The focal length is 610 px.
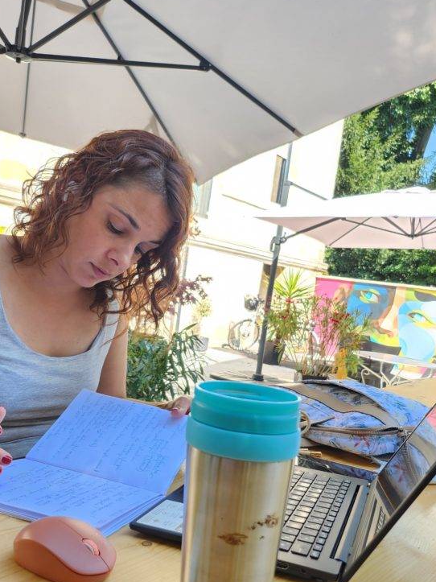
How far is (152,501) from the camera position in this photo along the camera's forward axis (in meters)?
1.00

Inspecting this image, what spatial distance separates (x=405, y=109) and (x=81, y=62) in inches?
931

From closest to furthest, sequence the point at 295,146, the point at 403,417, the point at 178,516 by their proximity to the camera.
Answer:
the point at 178,516, the point at 403,417, the point at 295,146

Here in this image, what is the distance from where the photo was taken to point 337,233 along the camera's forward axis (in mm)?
8059

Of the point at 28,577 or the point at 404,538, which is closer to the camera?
the point at 28,577

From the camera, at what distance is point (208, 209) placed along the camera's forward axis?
39.1 ft

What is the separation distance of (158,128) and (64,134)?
59 centimetres

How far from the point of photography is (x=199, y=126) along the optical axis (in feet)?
10.0

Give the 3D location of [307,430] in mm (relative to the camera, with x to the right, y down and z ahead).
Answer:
(229, 356, 1548)

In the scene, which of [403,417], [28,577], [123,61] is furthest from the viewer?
[123,61]

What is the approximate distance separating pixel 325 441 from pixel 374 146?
76.7ft

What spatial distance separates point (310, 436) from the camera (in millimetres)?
1554

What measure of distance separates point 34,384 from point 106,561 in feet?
2.87

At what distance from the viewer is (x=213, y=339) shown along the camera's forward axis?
1221 cm

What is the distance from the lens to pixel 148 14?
101 inches

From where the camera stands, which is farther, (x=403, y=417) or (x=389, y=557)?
(x=403, y=417)

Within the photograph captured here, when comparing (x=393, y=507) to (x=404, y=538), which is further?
(x=404, y=538)

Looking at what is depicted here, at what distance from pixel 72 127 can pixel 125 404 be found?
8.20 feet

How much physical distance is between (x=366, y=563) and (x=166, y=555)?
304mm

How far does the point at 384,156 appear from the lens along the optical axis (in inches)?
937

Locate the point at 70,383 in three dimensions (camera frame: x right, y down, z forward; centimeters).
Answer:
(-39, 24, 159)

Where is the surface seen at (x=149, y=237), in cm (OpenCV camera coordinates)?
(-18, -14, 165)

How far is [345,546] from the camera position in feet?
2.80
